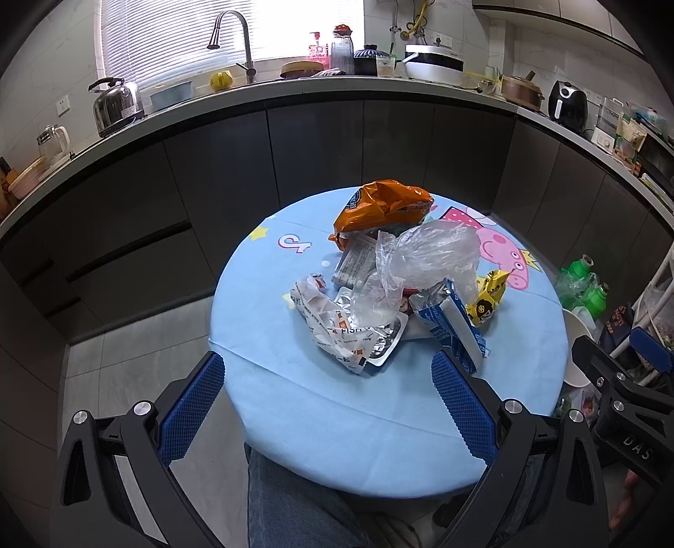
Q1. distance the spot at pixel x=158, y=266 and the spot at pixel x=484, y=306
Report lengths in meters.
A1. 1.064 m

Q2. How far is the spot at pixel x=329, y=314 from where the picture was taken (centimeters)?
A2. 28.1 cm

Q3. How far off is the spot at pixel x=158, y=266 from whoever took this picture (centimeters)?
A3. 86.9 cm

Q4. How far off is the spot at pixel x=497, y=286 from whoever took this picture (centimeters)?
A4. 28.1 cm

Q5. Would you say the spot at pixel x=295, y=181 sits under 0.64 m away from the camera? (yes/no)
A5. No

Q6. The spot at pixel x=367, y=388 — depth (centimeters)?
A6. 25.8 cm

